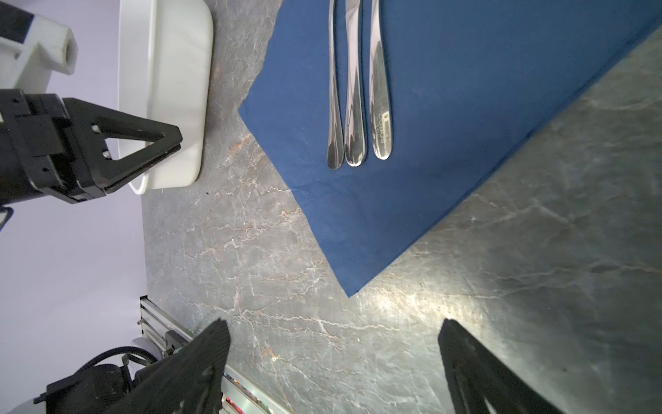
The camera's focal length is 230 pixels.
Prompt: Out of point x=302, y=66 and point x=226, y=270, which one is the farther away?
Response: Point x=226, y=270.

Prompt: the depth at point x=561, y=254?
Response: 9.9 centimetres.

Prompt: What's the depth of point x=341, y=48 in this frame?
Response: 16.4 centimetres.

Prompt: Give an estimate of the distance between point x=168, y=38 and point x=375, y=312.
Response: 32.2 centimetres.

Prompt: what depth is point x=168, y=38 at
Response: 24.8 centimetres.

Prompt: Does the camera see point x=492, y=360 from a shorter distance than point x=375, y=312?
Response: Yes.

Prompt: What distance is there between point x=561, y=254 and point x=341, y=48?
Response: 16.6 centimetres.

Prompt: Straight-line distance, point x=302, y=66 to point x=226, y=270?
Response: 23.5 centimetres.

